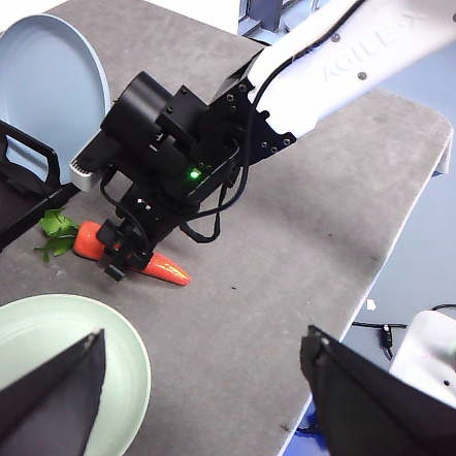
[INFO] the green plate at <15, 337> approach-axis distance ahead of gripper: 11.5 in
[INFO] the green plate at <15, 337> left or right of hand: left
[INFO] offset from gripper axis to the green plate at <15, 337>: left: 7.4 in and down: 6.9 in
